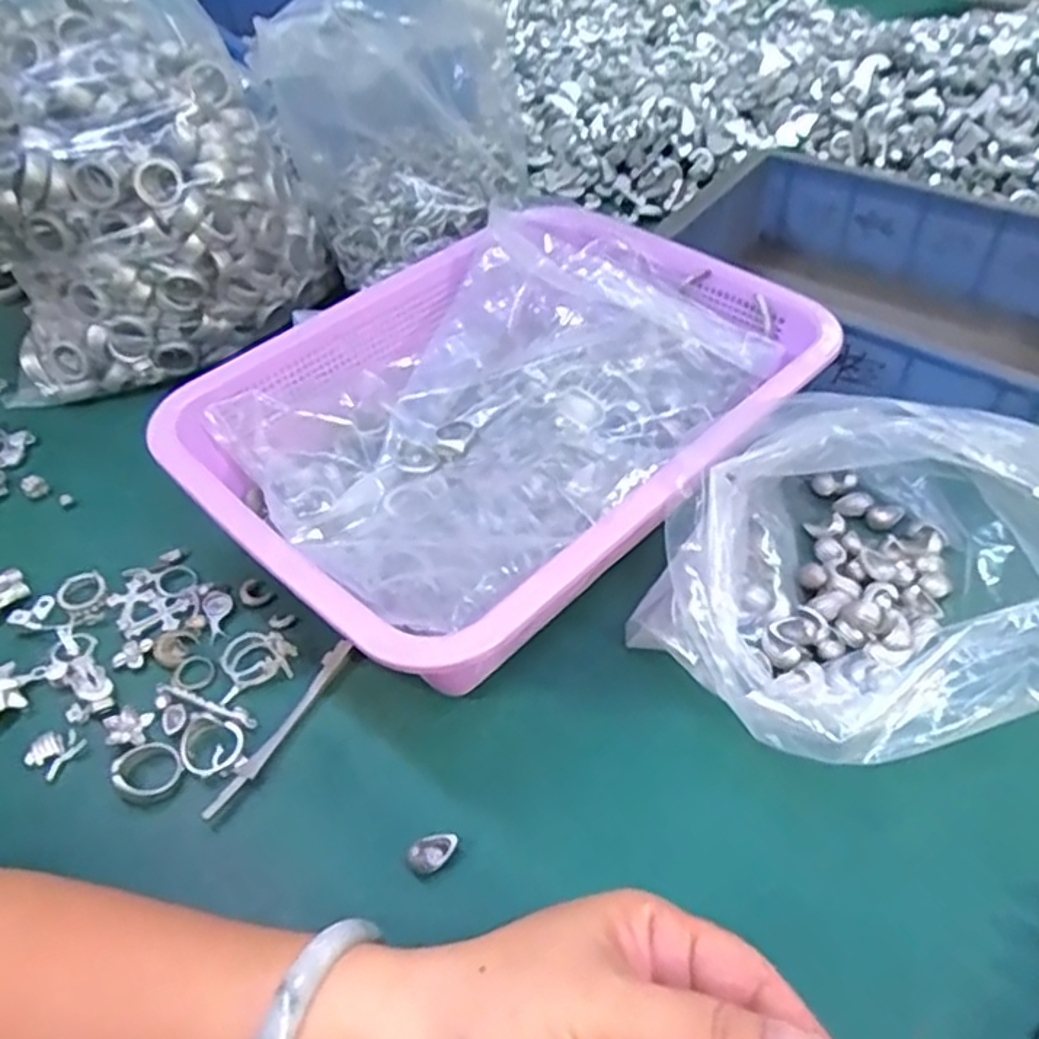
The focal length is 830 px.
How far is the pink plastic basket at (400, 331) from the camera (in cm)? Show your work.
Edge pixels: (320, 619), (722, 260)
True size ≈ 28.4 cm
Apparent size = √((722 − 320)² + (619 − 260)²) = 539 px
Distance = focal length × true size / apparent size = 830 × 28.4 / 539 = 43.7 cm
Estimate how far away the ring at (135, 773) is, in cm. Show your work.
Edge pixels: (110, 773), (183, 773)
True size ≈ 3.1 cm
Apparent size = 183 − 110 = 73 px
Distance = focal length × true size / apparent size = 830 × 3.1 / 73 = 35.2 cm
